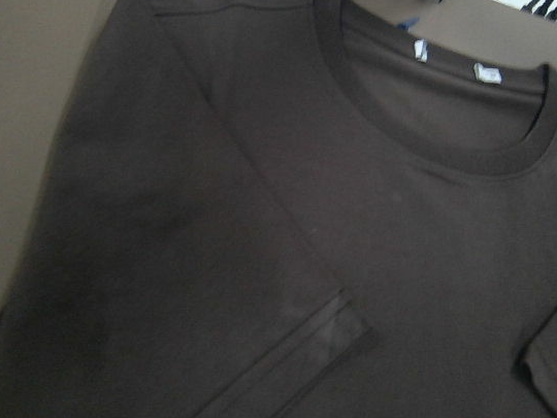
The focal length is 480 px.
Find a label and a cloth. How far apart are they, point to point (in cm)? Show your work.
Label: pixel (488, 74), depth ≈ 33.5 cm
Cloth: pixel (300, 219), depth ≈ 25.2 cm
Difference across the image ≈ 16.3 cm
Depth difference = 33.5 - 25.2 = 8.3 cm
Distance = sqrt(difference across the image^2 + depth difference^2) = sqrt(16.3^2 + 8.3^2) = 18.3 cm
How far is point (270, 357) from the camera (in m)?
0.22
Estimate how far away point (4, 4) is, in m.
0.25
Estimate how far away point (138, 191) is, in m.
0.23
